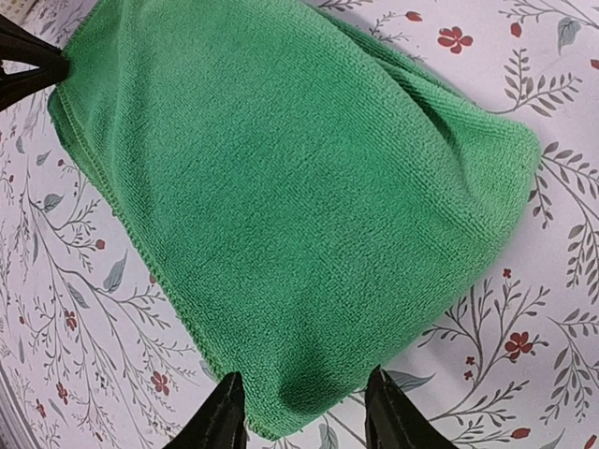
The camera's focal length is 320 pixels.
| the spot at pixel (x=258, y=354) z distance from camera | 0.112 m |
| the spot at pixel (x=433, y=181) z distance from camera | 0.099 m |
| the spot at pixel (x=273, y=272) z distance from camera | 0.122 m |
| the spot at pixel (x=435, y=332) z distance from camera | 0.119 m |
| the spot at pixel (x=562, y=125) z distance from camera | 0.107 m |
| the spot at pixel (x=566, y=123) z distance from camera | 0.107 m |
